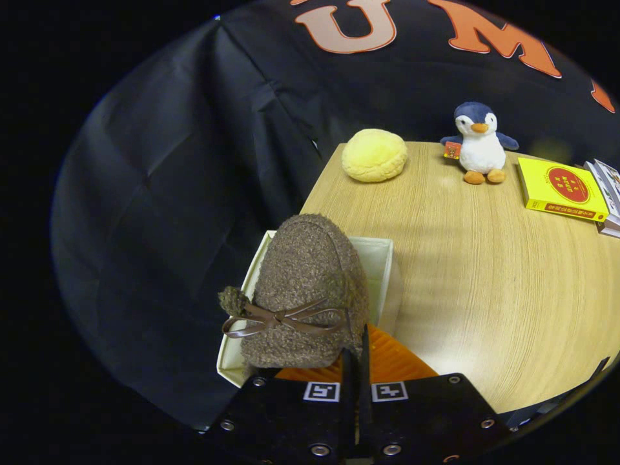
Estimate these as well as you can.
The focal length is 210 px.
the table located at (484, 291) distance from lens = 27 cm
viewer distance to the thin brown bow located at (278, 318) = 12 cm
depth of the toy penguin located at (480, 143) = 33 cm
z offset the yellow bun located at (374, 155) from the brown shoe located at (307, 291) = 32 cm
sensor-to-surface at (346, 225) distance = 49 cm
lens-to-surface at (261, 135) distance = 79 cm
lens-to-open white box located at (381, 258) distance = 23 cm
